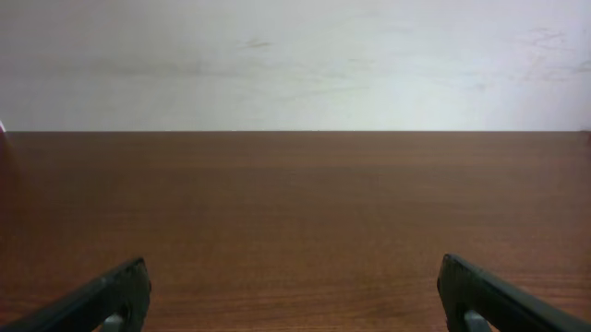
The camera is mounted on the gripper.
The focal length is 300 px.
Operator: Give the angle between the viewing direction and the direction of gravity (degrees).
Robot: 60°
